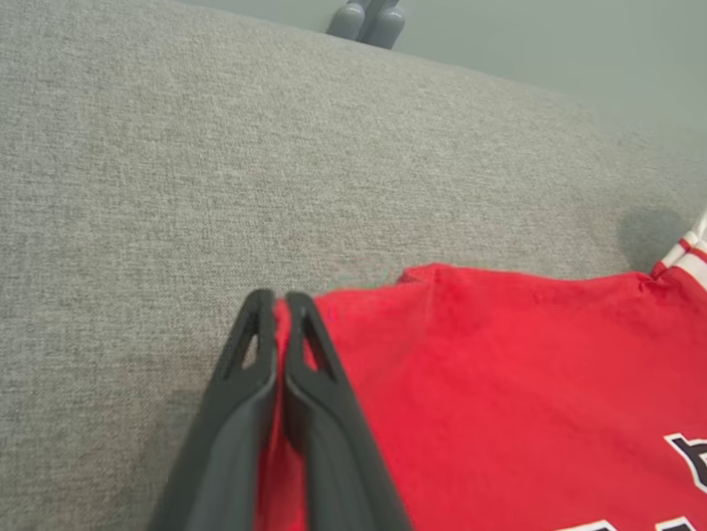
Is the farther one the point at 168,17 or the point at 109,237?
the point at 168,17

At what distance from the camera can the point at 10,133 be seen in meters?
0.146

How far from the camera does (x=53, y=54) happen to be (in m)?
0.172

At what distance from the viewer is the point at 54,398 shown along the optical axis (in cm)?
11.5

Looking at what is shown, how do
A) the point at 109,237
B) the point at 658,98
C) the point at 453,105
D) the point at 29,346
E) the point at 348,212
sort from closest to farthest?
1. the point at 29,346
2. the point at 109,237
3. the point at 348,212
4. the point at 453,105
5. the point at 658,98

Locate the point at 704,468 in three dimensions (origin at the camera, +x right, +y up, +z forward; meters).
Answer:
(0.139, -0.081, 0.216)

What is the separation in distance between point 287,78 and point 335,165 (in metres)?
0.054

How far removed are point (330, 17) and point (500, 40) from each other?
0.257m

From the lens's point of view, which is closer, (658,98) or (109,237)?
(109,237)

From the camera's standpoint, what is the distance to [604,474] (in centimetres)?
19.2

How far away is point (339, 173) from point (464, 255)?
0.062 m

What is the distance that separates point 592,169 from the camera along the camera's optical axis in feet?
1.038

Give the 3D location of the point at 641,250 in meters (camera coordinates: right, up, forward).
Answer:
(0.149, 0.008, 0.288)

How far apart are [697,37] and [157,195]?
0.913 m

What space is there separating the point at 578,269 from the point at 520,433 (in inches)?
3.97

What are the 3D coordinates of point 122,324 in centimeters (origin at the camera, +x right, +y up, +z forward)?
(-6.7, -1.7, 13.3)

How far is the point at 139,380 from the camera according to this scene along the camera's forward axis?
0.128 meters

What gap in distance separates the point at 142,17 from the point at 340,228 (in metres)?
0.131

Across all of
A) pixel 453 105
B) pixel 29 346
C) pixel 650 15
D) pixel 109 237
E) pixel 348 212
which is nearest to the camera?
pixel 29 346

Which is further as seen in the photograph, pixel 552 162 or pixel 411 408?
pixel 552 162

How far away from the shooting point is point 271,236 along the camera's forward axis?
17.5 cm

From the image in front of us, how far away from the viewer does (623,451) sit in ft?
0.660

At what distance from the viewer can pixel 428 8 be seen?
0.610 meters
